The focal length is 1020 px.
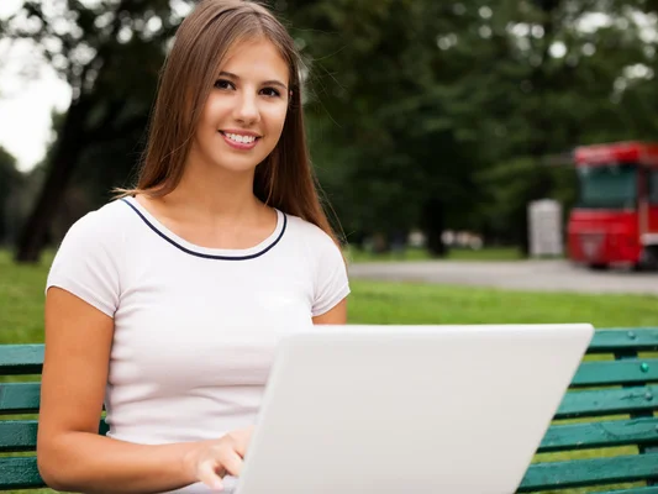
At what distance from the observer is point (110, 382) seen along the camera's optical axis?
1976 mm

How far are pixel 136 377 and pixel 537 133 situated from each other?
32.1 m

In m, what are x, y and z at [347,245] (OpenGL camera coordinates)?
(0.05, 0.00, -2.64)

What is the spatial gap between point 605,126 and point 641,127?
1.16m

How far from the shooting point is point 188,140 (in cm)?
206

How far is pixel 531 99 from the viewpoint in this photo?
32785 millimetres

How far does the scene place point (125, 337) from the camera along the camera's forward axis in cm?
193

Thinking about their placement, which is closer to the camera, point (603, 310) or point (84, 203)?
point (603, 310)

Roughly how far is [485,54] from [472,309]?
2442cm

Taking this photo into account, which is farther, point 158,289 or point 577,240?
point 577,240

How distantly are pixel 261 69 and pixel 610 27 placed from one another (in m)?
31.2

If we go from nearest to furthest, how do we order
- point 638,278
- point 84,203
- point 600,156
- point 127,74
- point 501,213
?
point 127,74
point 638,278
point 600,156
point 501,213
point 84,203

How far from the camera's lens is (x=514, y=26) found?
110ft

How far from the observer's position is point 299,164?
2.41 metres

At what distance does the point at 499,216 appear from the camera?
43817 mm

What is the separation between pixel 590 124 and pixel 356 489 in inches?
1313

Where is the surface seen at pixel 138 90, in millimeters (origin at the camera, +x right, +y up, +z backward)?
(-3147, 2585, -16811)

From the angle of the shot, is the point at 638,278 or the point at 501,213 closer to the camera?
the point at 638,278

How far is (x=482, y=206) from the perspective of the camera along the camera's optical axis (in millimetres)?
40066

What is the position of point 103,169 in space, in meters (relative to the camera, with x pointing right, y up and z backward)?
(-7.97, 2.72, -35.84)

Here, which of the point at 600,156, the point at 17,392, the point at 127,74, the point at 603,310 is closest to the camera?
the point at 17,392

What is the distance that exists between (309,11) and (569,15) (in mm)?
20386

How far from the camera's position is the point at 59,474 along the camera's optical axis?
179 centimetres
